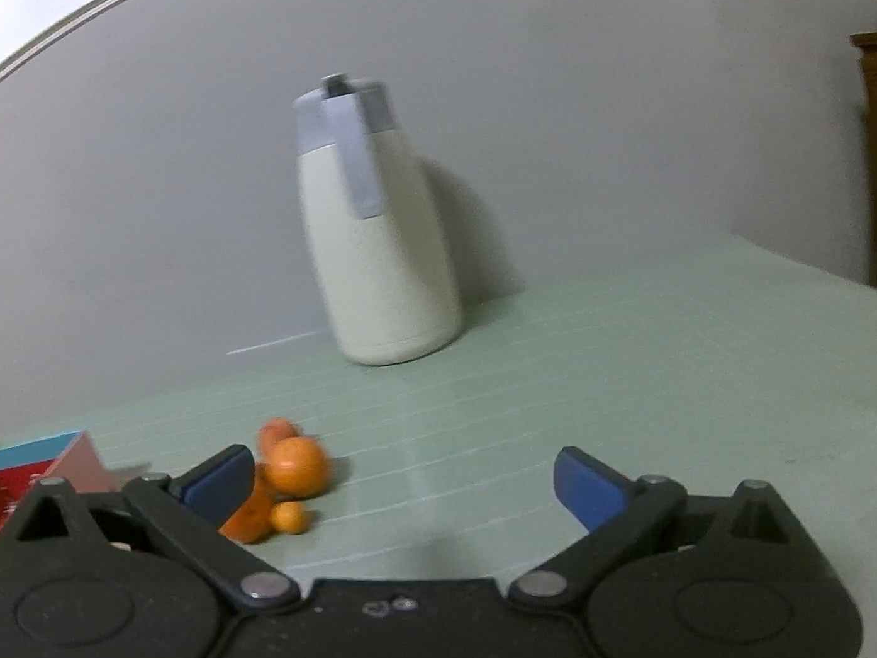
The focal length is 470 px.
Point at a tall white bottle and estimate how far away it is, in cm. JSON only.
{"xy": [408, 319], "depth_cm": 42.2}
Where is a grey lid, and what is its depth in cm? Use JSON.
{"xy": [310, 114], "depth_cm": 37.8}
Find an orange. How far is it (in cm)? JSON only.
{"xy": [296, 467], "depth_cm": 26.5}
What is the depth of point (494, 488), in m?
0.246
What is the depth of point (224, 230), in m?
0.516
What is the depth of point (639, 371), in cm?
31.0
